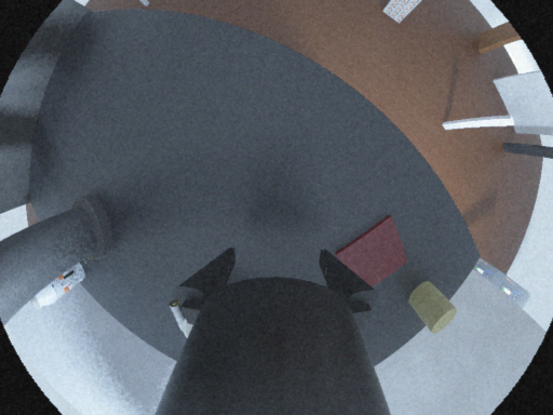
farther from camera: the cylinder seen at (x=432, y=307) than the point at (x=165, y=307)? True or false? -> false
Could you check which is nearer to the camera, the point at (x=102, y=289) or the point at (x=226, y=30)? -> point at (x=226, y=30)
How far is the tile seen at (x=375, y=252) from where the picture was taken? Use centimeters. Digits only. -> 16.1
How far off is the battery seen at (x=177, y=312) from whoever took this picture? Use centimeters. Digits only. -> 17.9
